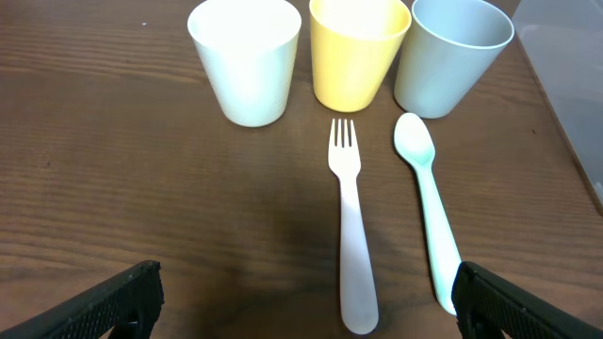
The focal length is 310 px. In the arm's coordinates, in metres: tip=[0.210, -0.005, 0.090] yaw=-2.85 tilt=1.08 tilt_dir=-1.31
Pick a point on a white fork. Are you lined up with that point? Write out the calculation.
White fork: at (356, 283)
Where the gripper would land if lowered straight down: (290, 330)
Error right in the image ≈ 0.040 m
Error up in the image ≈ 0.026 m
Image right, in the arm's axes = (cos(yaw), sin(yaw)) = (cos(-2.85), sin(-2.85)) = (-0.958, -0.287)
Image up, in the arm's axes = (-sin(yaw), cos(yaw)) = (0.287, -0.958)
Move = error right × image right + error up × image up = 0.040 × (-0.958, -0.287) + 0.026 × (0.287, -0.958) = (-0.031, -0.036) m
Goal = tip + move = (0.210, -0.005) + (-0.031, -0.036) = (0.179, -0.041) m
Distance to move = √((-0.031)² + (-0.036)²) = 0.048 m
Lined up (within 0.02 m)? 0.048 ≥ 0.02, so no
